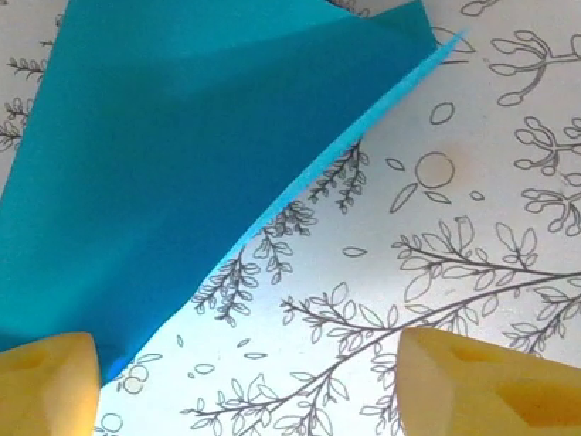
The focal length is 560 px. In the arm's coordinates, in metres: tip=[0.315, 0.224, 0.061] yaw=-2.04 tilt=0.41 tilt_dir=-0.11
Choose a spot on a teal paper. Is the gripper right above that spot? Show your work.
Teal paper: at (204, 87)
Going straight down, the gripper lands at: (275, 278)
Error right in the image ≈ -0.017 m
Error up in the image ≈ 0.049 m
Image right, in the arm's axes = (cos(yaw), sin(yaw)) = (cos(-2.04), sin(-2.04)) = (-0.452, -0.892)
Image up, in the arm's axes = (-sin(yaw), cos(yaw)) = (0.892, -0.452)
Move = error right * image right + error up * image up = -0.017 * (-0.452, -0.892) + 0.049 * (0.892, -0.452) = (0.051, -0.007) m
New position = tip + move = (0.315, 0.224) + (0.051, -0.007) = (0.366, 0.217) m
Distance to move = sqrt(0.051^2 + (-0.007)^2) = 0.051 m
Lined up (within 0.02 m)? 0.051 >= 0.02, so no
